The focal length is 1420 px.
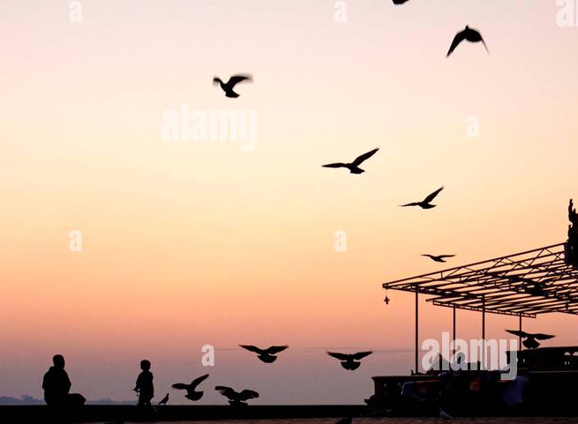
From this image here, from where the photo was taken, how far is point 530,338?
45738 mm

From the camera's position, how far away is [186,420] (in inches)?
1263

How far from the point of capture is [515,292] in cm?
3886

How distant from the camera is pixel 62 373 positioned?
92.7 ft

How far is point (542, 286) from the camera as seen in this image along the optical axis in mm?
38455

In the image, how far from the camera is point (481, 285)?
3568cm

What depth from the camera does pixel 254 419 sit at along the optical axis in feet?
115
